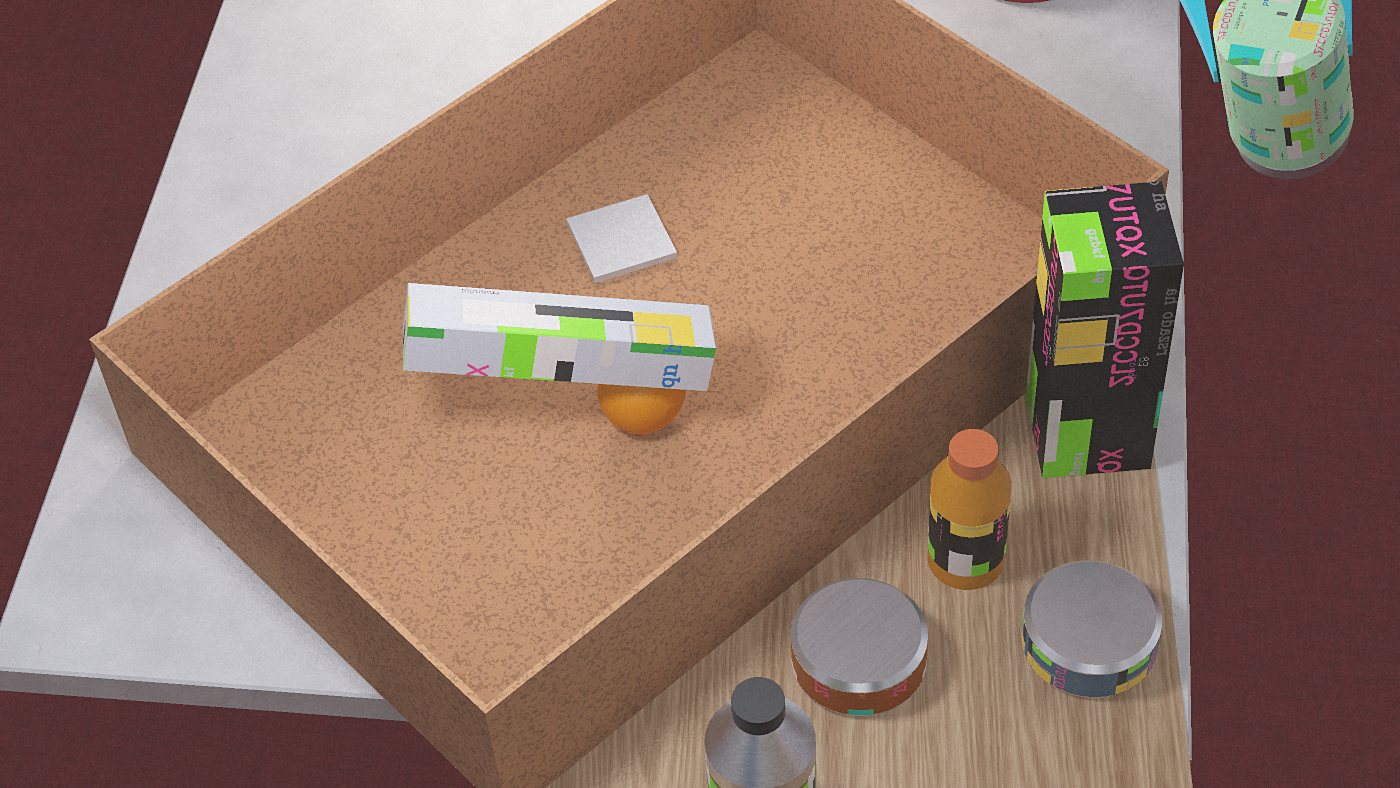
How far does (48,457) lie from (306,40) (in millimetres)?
734

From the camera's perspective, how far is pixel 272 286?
5.385ft

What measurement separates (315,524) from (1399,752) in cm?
107.6

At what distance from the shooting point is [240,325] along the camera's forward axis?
1640mm

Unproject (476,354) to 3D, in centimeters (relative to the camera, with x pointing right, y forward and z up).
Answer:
(-14.3, 153.4, 2.5)

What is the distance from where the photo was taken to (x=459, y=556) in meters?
1.57

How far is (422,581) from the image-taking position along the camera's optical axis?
5.111 feet

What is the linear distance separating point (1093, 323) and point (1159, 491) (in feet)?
0.55

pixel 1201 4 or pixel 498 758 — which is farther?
pixel 1201 4

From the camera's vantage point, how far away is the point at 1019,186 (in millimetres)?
1734

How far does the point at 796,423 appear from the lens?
162.7 cm

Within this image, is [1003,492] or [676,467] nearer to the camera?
[1003,492]

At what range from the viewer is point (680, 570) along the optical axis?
1.43m

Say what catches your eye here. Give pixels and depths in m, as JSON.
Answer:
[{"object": "tile", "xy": [621, 238], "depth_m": 1.735}, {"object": "bottle", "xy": [969, 513], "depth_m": 1.475}]

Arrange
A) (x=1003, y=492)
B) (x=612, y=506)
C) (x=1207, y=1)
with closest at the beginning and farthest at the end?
(x=1003, y=492) → (x=612, y=506) → (x=1207, y=1)

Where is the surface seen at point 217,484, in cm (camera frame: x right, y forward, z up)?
(-30.6, 151.4, -5.7)

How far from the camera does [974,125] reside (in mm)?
1733

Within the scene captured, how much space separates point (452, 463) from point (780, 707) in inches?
15.17
